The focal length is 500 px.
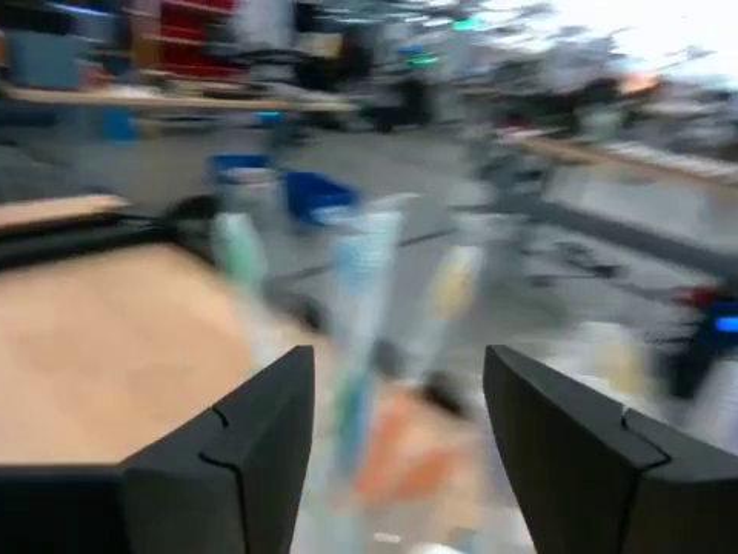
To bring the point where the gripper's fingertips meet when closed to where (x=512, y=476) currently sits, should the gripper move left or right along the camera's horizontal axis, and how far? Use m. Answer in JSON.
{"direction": "right", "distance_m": 0.020}

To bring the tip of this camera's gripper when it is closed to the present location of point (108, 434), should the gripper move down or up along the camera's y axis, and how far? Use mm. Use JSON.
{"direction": "down", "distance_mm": 80}

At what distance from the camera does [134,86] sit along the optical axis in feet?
6.764

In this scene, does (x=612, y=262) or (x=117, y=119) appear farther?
(x=117, y=119)

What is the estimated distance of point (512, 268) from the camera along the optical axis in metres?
3.014

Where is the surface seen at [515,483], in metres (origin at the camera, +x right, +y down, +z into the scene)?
(0.027, 0.038, 0.091)

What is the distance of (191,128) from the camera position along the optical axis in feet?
14.579

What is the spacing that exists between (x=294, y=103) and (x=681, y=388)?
7.301ft

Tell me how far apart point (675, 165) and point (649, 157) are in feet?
0.403

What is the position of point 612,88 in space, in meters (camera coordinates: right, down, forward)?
(1.218, -0.943, 2.517)

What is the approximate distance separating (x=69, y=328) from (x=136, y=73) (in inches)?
87.04

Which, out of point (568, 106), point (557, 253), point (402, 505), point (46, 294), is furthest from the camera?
point (557, 253)

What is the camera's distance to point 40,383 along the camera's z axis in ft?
1.094

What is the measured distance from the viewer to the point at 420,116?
175.18 inches

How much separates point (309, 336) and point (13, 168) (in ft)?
9.686

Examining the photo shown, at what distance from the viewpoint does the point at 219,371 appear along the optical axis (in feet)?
1.250

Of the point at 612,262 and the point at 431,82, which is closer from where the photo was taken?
the point at 612,262

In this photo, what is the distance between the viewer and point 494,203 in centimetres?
259.5

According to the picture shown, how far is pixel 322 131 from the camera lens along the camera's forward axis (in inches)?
184.98

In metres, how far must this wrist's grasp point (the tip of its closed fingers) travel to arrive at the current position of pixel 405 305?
2.217

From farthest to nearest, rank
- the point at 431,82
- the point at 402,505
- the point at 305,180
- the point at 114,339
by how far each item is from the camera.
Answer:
the point at 431,82 > the point at 305,180 > the point at 114,339 > the point at 402,505

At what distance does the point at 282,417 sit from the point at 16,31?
84.05 inches

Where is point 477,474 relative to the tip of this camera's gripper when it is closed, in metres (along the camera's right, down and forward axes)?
(0.065, 0.112, 0.222)

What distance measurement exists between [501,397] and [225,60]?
140.67 inches

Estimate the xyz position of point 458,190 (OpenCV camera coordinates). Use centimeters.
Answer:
(75.6, -73.2, 422.4)

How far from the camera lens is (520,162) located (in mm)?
2694
